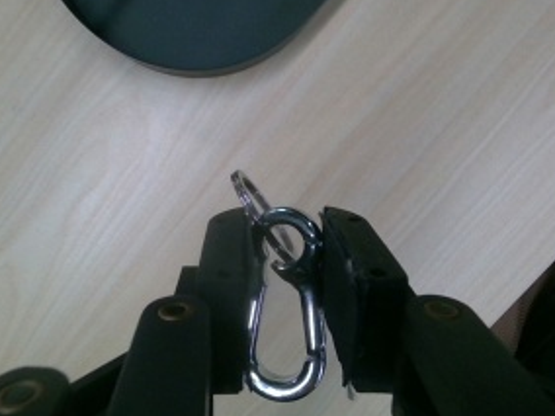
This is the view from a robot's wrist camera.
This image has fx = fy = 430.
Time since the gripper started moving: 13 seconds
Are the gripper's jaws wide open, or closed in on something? The jaws are closed in on a metal object.
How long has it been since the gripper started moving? It has been 13 seconds since the gripper started moving.
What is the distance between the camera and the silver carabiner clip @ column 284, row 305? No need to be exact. 0.26 meters
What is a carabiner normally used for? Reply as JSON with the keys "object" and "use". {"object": "carabiner", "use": "clipping or linking things together, such as keys, straps or ropes"}
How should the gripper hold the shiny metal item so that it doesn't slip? Keep a firm, steady grip on both sides of it, since smooth metal can slide easily.
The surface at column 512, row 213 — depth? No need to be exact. 0.26 meters
